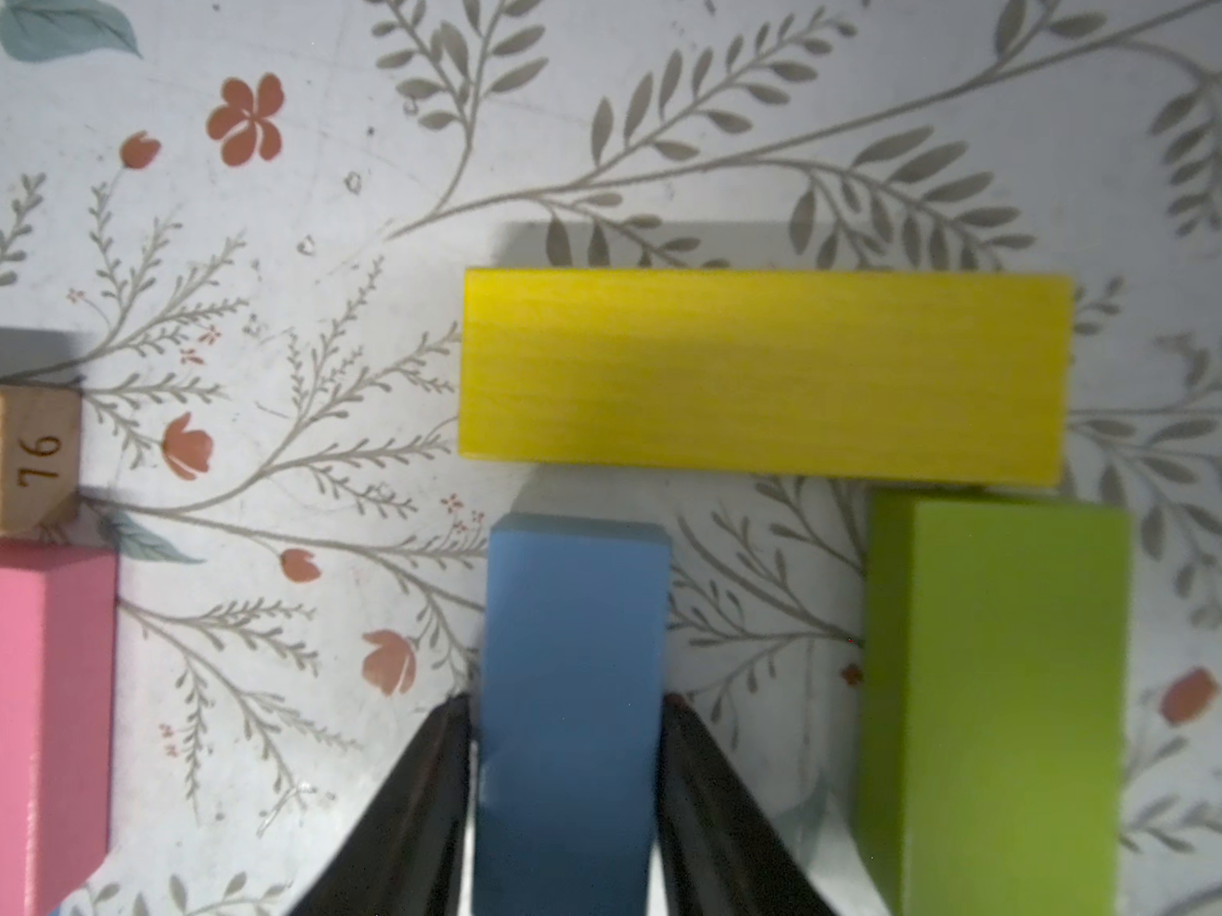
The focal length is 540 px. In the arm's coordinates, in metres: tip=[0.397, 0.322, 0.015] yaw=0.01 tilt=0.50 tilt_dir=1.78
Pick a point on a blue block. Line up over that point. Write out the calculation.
Blue block: pixel (571, 678)
Spot straight below the gripper: (571, 734)
Gap right in the picture ≈ 0.001 m
Gap up in the picture ≈ 0.014 m
Picture right, in the arm's axes = (cos(yaw), sin(yaw)) = (cos(0.01), sin(0.01)) = (1.000, 0.010)
Picture up, in the arm's axes = (-sin(yaw), cos(yaw)) = (-0.010, 1.000)
Move = gap right × picture right + gap up × picture up = 0.001 × (1.000, 0.010) + 0.014 × (-0.010, 1.000) = (0.001, 0.014) m
Goal = tip + move = (0.397, 0.322) + (0.001, 0.014) = (0.398, 0.336) m
Distance to move = √(0.001² + 0.014²) = 0.014 m
Already lined up (within 0.02 m)? 0.014 < 0.02, so yes
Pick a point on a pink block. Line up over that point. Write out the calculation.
Pink block: pixel (8, 605)
Spot straight below the gripper: (571, 734)
Gap right in the picture ≈ -0.098 m
Gap up in the picture ≈ 0.021 m
Picture right, in the arm's axes = (cos(yaw), sin(yaw)) = (cos(0.01), sin(0.01)) = (1.000, 0.010)
Picture up, in the arm's axes = (-sin(yaw), cos(yaw)) = (-0.010, 1.000)
Move = gap right × picture right + gap up × picture up = -0.098 × (1.000, 0.010) + 0.021 × (-0.010, 1.000) = (-0.098, 0.020) m
Goal = tip + move = (0.397, 0.322) + (-0.098, 0.020) = (0.299, 0.342) m
Distance to move = √((-0.098)² + 0.020²) = 0.100 m
Already lined up (within 0.02 m)? 0.100 ≥ 0.02, so no
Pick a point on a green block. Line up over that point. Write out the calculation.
Green block: pixel (998, 582)
Spot straight below the gripper: (571, 734)
Gap right in the picture ≈ 0.063 m
Gap up in the picture ≈ 0.029 m
Picture right, in the arm's axes = (cos(yaw), sin(yaw)) = (cos(0.01), sin(0.01)) = (1.000, 0.010)
Picture up, in the arm's axes = (-sin(yaw), cos(yaw)) = (-0.010, 1.000)
Move = gap right × picture right + gap up × picture up = 0.063 × (1.000, 0.010) + 0.029 × (-0.010, 1.000) = (0.063, 0.030) m
Goal = tip + move = (0.397, 0.322) + (0.063, 0.030) = (0.460, 0.352) m
Distance to move = √(0.063² + 0.030²) = 0.070 m
Already lined up (within 0.02 m)? 0.070 ≥ 0.02, so no
